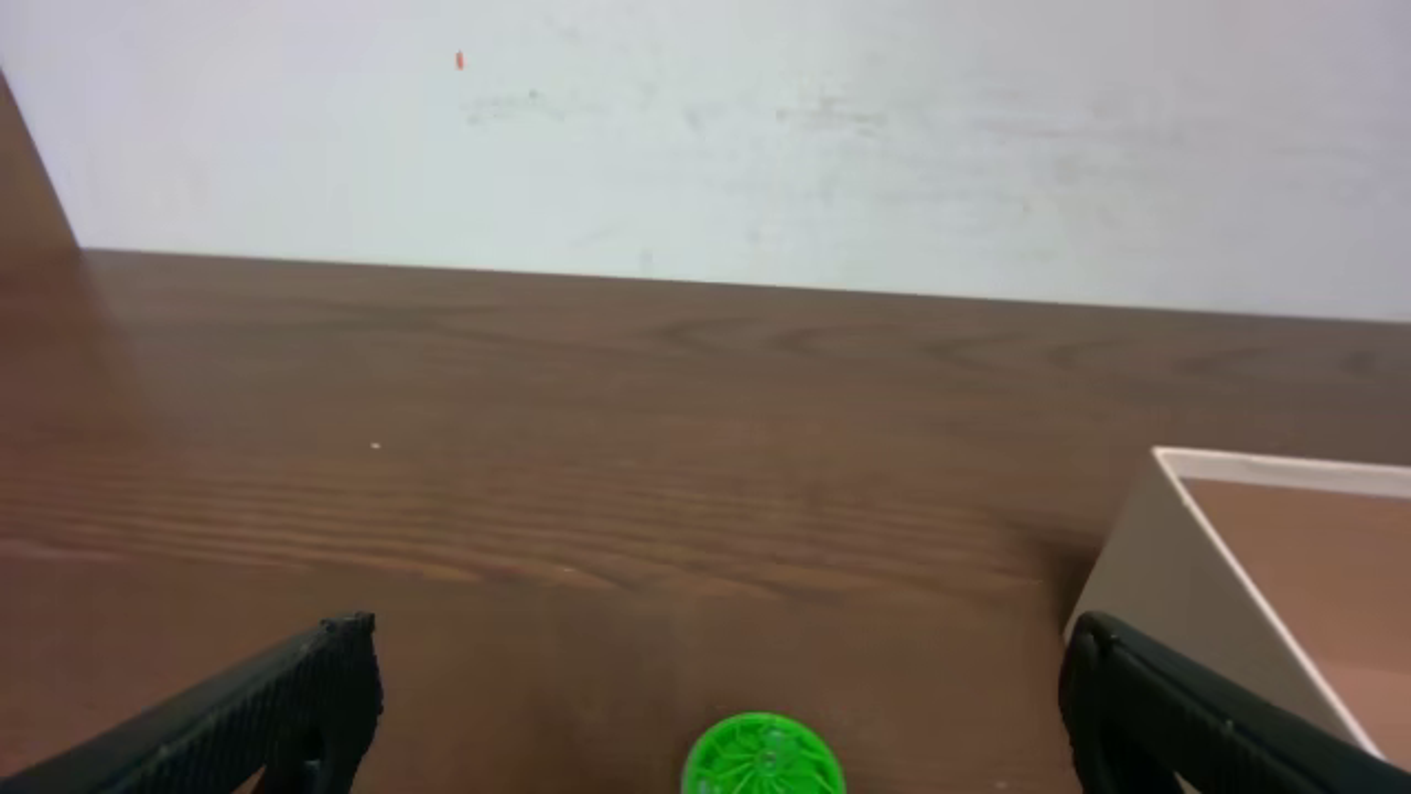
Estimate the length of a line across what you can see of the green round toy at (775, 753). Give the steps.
Physical size ≈ 4.7 cm
Endpoints: (688, 753), (832, 753)
Size in pixels = 832 − 688 = 144 px
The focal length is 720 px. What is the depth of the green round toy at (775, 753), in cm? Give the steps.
Depth = focal length × physical size ÷ size in pixels = 720 × 4.7 ÷ 144 = 23.5 cm
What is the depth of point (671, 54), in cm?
50.7
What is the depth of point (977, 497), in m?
0.390
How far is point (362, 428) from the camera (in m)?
0.411
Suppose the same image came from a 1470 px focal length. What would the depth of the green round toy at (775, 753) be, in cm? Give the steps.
Depth = focal length × physical size ÷ size in pixels = 1470 × 4.7 ÷ 144 = 48.0 cm
